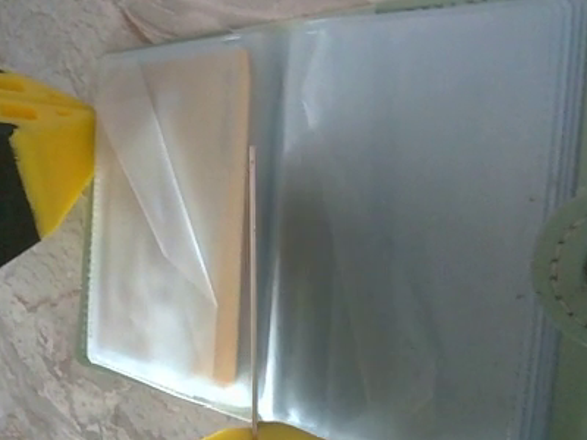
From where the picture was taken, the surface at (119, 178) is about 16.9 centimeters away.
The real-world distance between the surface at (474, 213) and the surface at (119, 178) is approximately 10.2 centimeters.
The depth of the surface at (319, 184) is 13.7 centimeters.
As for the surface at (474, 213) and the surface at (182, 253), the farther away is the surface at (182, 253).
